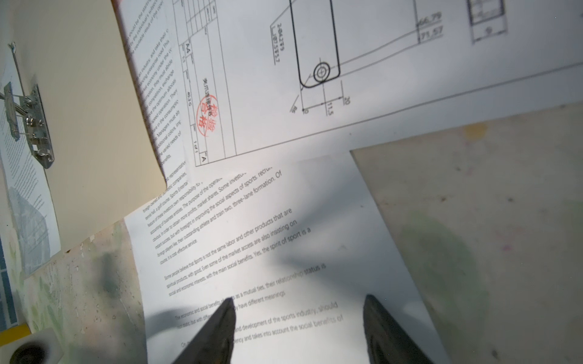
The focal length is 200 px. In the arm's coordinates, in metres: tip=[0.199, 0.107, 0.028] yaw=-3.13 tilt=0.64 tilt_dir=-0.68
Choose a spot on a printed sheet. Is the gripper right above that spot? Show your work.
Printed sheet: pixel (284, 252)
Going straight down, the gripper lands at: (308, 288)
Error right in the picture ≈ -0.015 m
Error up in the picture ≈ 0.015 m
Picture right, in the arm's axes = (cos(yaw), sin(yaw)) = (cos(-3.13), sin(-3.13)) = (-1.000, -0.012)
Picture up, in the arm's axes = (-sin(yaw), cos(yaw)) = (0.012, -1.000)
Move = error right * picture right + error up * picture up = -0.015 * (-1.000, -0.012) + 0.015 * (0.012, -1.000) = (0.015, -0.015) m
Target = tip + move = (0.199, 0.107) + (0.015, -0.015) = (0.214, 0.092) m
Length of the move = sqrt(0.015^2 + (-0.015)^2) = 0.021 m
Lined up (within 0.02 m)? 0.021 >= 0.02, so no
